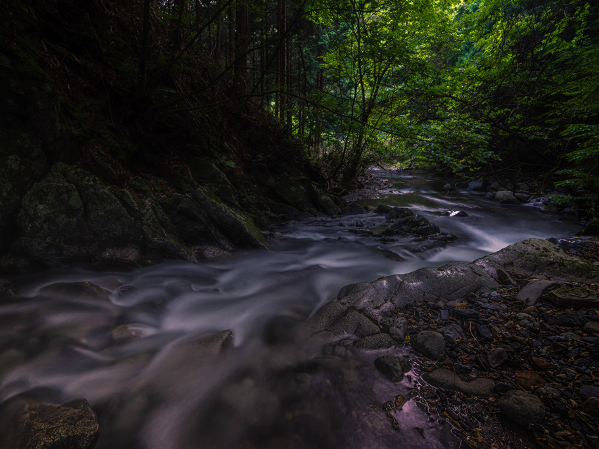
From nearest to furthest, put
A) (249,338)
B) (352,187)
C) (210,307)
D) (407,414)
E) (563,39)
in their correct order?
1. (407,414)
2. (249,338)
3. (210,307)
4. (563,39)
5. (352,187)

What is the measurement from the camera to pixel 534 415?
185cm

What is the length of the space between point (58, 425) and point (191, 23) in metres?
8.19

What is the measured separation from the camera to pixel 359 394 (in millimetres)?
2196

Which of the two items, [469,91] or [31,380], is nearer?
[31,380]

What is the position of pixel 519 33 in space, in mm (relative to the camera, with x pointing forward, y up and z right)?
(8817, 5814, 6663)

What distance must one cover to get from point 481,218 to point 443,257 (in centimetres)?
503

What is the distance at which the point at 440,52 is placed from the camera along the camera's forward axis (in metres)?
12.2

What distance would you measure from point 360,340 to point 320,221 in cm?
544

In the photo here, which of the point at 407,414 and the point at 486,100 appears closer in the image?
the point at 407,414

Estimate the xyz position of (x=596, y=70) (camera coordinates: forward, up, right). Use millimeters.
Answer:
(4877, 2569, 4911)

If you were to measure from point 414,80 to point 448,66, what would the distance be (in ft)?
33.8

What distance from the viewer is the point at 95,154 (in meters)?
4.02

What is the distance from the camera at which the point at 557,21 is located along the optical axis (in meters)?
9.87

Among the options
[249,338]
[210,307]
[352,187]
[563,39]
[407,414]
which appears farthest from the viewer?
[352,187]

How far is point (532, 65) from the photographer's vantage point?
9.32 metres

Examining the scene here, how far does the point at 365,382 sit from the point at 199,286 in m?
2.66

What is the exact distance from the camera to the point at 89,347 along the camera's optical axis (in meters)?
2.54

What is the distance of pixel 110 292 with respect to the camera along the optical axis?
3.38 meters

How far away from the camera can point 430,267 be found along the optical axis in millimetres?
3870

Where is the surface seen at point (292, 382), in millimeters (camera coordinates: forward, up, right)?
(2385, -1359, -63)

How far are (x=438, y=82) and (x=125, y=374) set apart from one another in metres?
10.6

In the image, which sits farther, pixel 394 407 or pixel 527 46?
pixel 527 46
